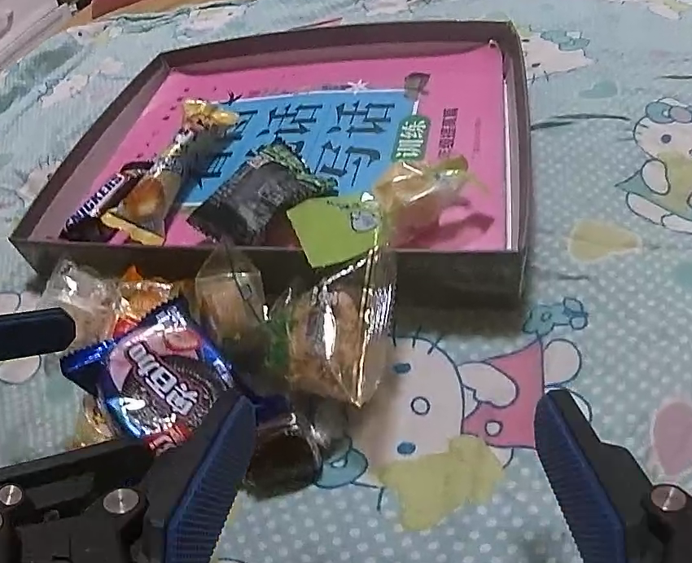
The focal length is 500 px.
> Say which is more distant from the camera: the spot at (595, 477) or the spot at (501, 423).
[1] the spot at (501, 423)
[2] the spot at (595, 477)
1
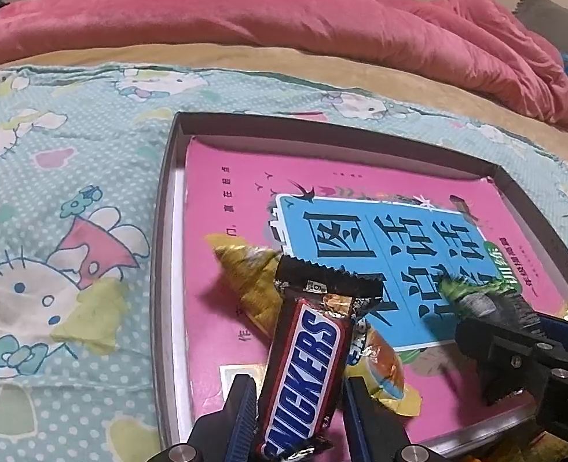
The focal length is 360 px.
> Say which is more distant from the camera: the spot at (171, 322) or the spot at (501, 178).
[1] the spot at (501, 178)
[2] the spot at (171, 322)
1
